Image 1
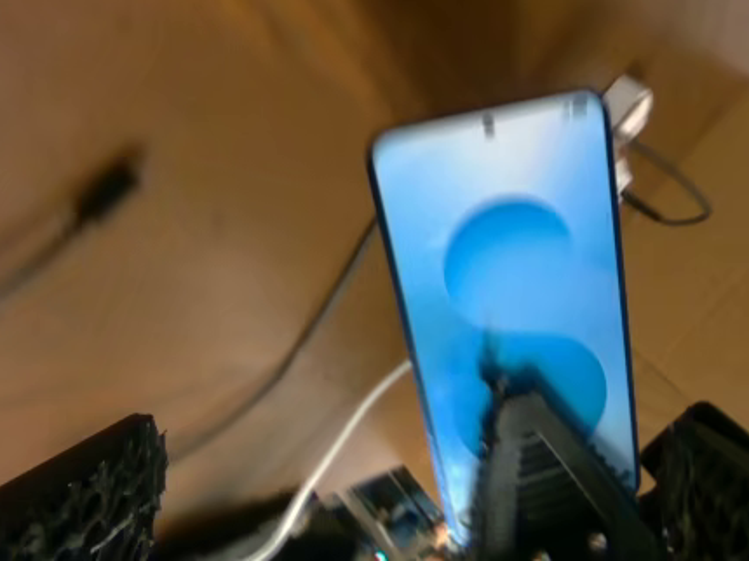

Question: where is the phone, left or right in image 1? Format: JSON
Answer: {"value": "right"}

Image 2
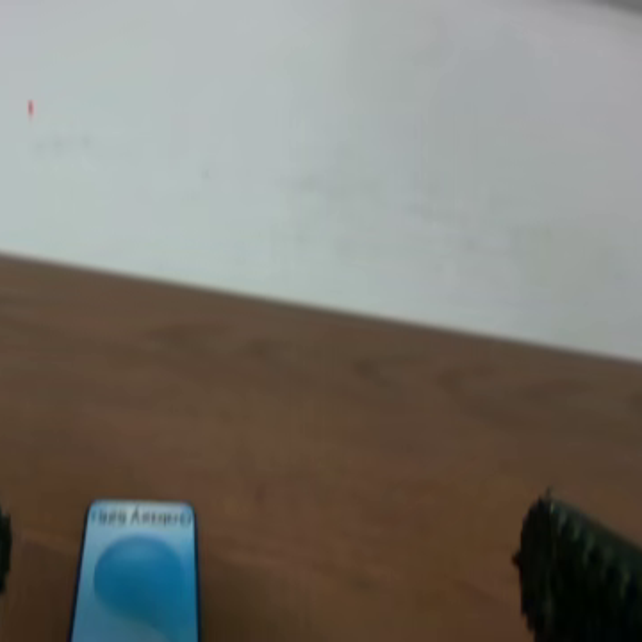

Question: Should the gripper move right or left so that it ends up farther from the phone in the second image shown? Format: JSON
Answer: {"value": "right"}

